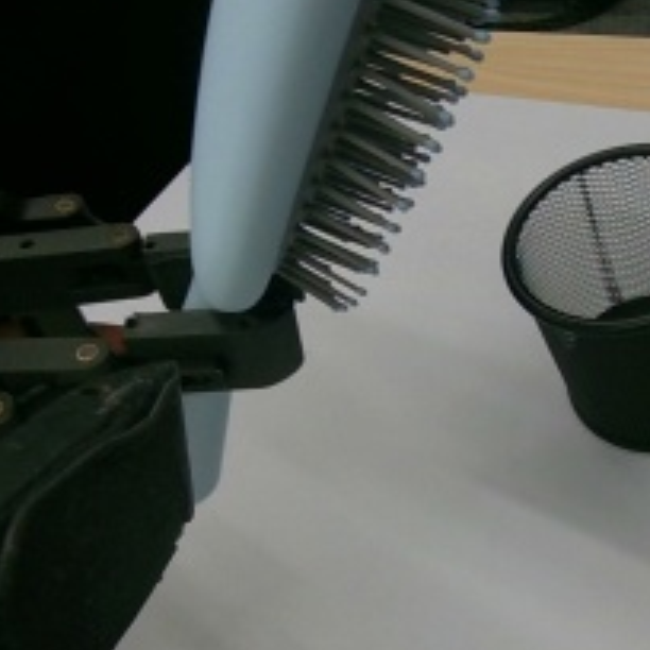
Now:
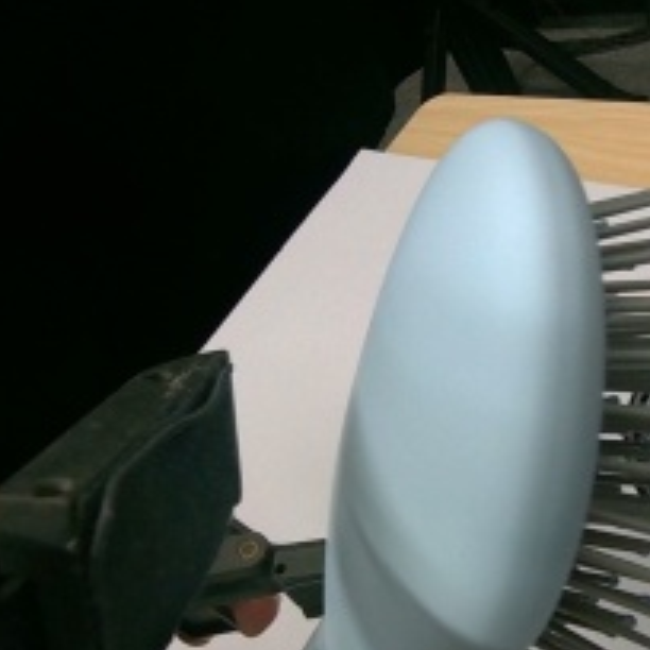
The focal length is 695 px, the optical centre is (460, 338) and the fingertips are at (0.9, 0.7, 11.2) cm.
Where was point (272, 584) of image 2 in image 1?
[144, 268]
